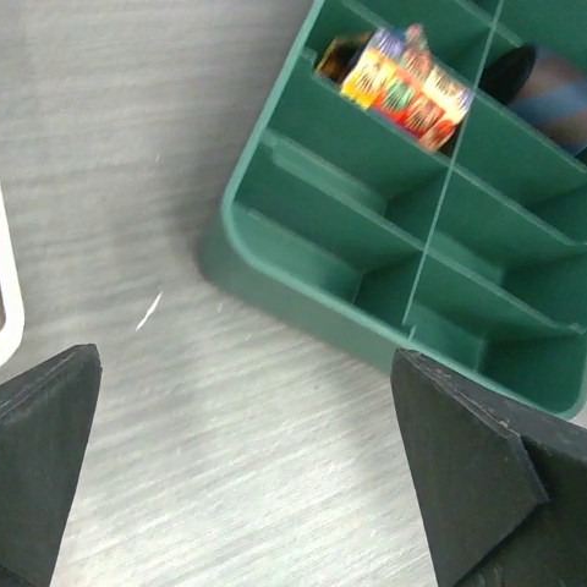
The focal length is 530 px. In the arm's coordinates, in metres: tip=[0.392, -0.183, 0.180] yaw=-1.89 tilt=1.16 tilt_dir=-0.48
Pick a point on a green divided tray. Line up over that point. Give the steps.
Green divided tray: at (406, 247)
Where the gripper would land: (147, 395)
Error right in the image: about 0.136 m
Error up in the image: about 0.084 m
Image right, in the arm's axes = (cos(yaw), sin(yaw)) = (cos(-1.89), sin(-1.89)) = (-0.314, -0.949)
Image up, in the arm's axes = (-sin(yaw), cos(yaw)) = (0.949, -0.314)
Move = error right * image right + error up * image up = 0.136 * (-0.314, -0.949) + 0.084 * (0.949, -0.314) = (0.037, -0.155) m
Goal = tip + move = (0.392, -0.183) + (0.037, -0.155) = (0.429, -0.338) m
Distance to move = sqrt(0.037^2 + (-0.155)^2) = 0.159 m
Already lined up (within 0.02 m)? 0.159 >= 0.02, so no
